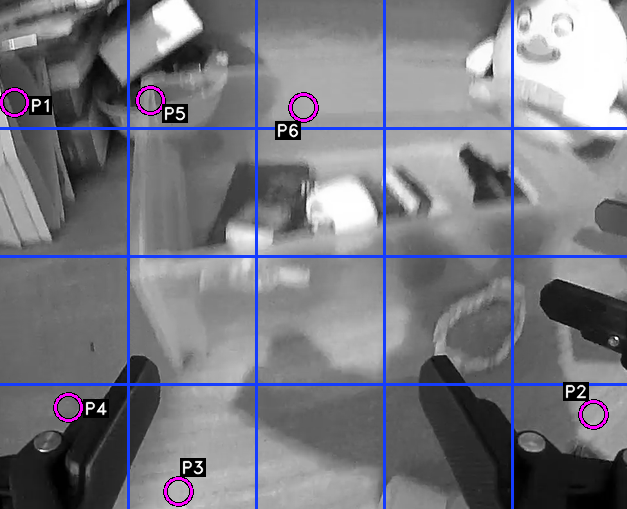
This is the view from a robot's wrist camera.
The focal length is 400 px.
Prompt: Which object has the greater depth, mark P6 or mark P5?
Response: Mark P6

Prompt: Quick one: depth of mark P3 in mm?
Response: 142 mm

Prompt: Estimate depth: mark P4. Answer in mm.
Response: 158 mm

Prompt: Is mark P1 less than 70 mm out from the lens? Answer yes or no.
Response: No

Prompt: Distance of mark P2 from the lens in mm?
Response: 176 mm

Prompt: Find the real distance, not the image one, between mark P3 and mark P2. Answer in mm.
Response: 226 mm

